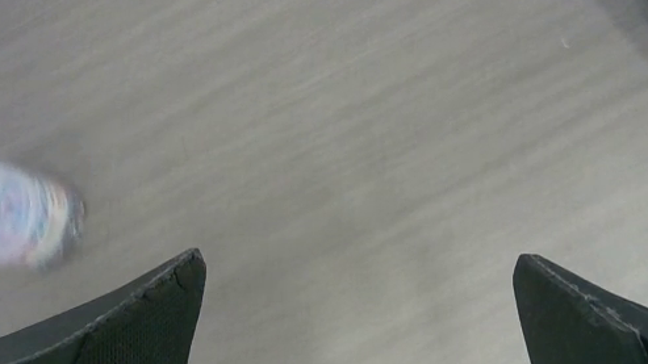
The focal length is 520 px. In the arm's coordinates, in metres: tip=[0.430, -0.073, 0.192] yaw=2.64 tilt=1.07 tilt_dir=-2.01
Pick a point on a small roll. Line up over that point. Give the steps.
Small roll: pixel (13, 216)
Going straight down, the gripper lands at: (400, 281)
Error right in the picture ≈ -0.222 m
Error up in the picture ≈ 0.036 m
Picture right, in the arm's axes = (cos(yaw), sin(yaw)) = (cos(2.64), sin(2.64)) = (-0.877, 0.481)
Picture up, in the arm's axes = (-sin(yaw), cos(yaw)) = (-0.481, -0.877)
Move = error right * picture right + error up * picture up = -0.222 * (-0.877, 0.481) + 0.036 * (-0.481, -0.877) = (0.177, -0.138) m
New position = tip + move = (0.430, -0.073) + (0.177, -0.138) = (0.607, -0.211) m
Distance to move = sqrt(0.177^2 + (-0.138)^2) = 0.224 m
Lined up to begin with (within 0.02 m)? 0.224 >= 0.02, so no
